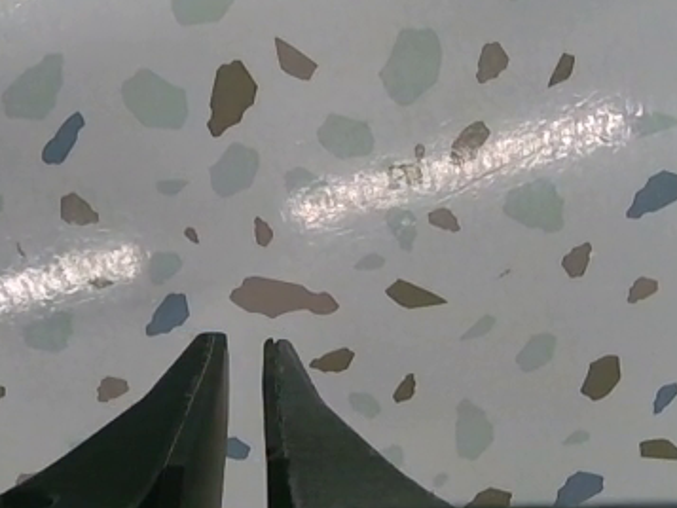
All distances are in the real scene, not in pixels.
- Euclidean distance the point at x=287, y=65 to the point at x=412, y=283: 7.3 cm
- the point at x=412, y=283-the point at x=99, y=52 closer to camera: The point at x=99, y=52
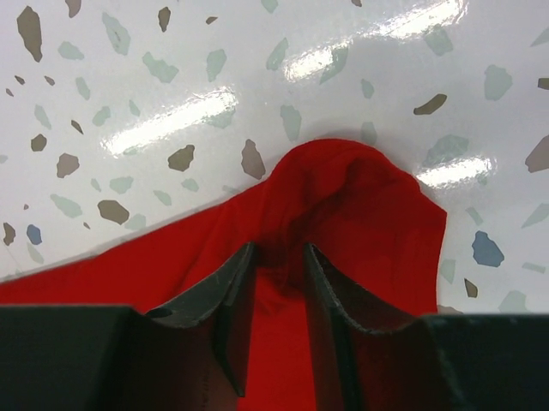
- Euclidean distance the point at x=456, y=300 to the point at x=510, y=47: 12.3 cm
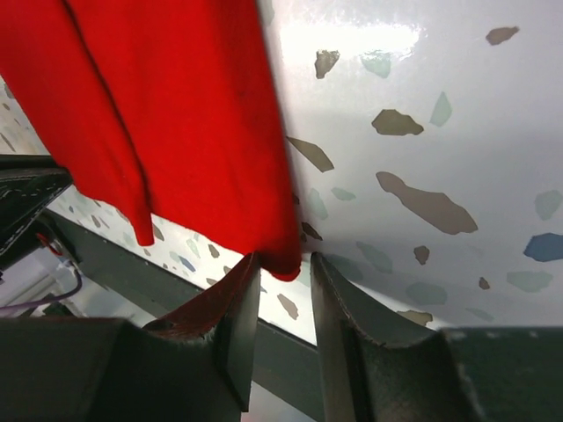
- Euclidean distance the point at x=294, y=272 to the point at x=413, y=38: 10.4 cm
